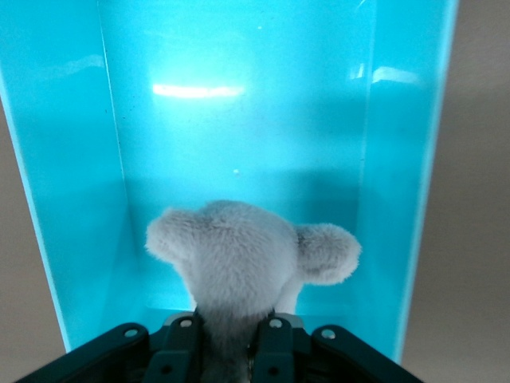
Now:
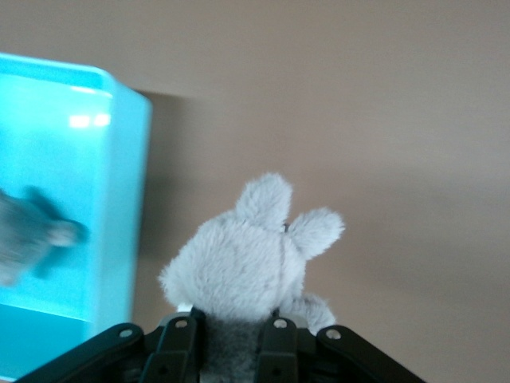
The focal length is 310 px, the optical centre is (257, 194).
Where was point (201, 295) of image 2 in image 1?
moved
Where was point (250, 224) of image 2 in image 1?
moved
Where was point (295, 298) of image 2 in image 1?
moved
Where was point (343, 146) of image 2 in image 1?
out of view
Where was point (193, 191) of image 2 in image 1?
[455, 114]
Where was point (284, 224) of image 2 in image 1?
moved
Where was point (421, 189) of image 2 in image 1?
out of view
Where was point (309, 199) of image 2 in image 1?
out of view
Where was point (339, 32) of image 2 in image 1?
out of view
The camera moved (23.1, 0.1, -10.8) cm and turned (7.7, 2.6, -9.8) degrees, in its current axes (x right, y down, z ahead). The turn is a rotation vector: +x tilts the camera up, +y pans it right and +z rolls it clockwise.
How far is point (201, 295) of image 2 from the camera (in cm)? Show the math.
Same point in image 1: it moved, so can't triangulate
Estimated depth ≈ 12.8 cm
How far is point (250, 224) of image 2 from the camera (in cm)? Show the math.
Same point in image 1: it moved, so can't triangulate
Estimated depth ≈ 14.2 cm
